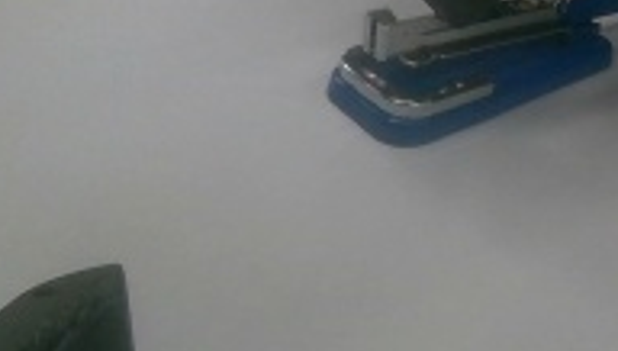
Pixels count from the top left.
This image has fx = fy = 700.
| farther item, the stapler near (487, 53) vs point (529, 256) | the stapler near (487, 53) |
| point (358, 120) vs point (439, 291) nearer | point (439, 291) |
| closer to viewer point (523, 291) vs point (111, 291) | point (111, 291) |
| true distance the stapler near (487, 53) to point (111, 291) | 0.236 m |
